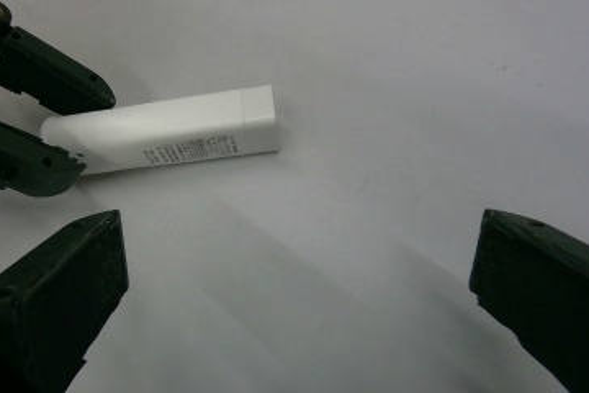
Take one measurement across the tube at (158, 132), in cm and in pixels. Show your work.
Physical size ≈ 2.4 cm
Opposite edges: (155, 101), (163, 165)
Size in the image = √((163 - 155)² + (165 - 101)²) = 64 px
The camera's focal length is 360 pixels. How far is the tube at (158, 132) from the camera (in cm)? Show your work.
Distance from the camera = focal length · physical size / size in the image = 360 · 2.4 / 64 = 13.5 cm
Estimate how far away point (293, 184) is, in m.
0.136
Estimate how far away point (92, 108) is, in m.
0.142
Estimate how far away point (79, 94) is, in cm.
13.7
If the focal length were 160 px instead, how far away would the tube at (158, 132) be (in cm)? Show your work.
Distance from the camera = focal length · physical size / size in the image = 160 · 2.4 / 64 = 6.0 cm
